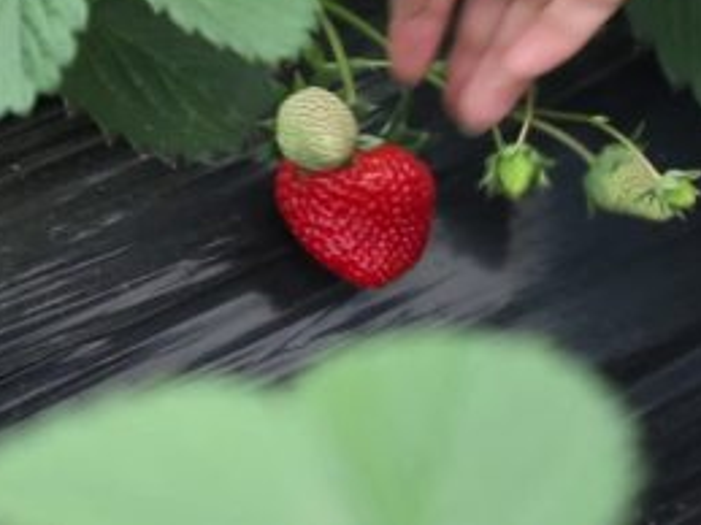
**check: width of the red ripe strawberry at (x=361, y=212) < 9 cm?**
yes

**What's the distance from my viewpoint to the red ripe strawberry at (x=361, y=212) (cm)? Roughly is fine. Tell me briefly.**
86 cm or so.

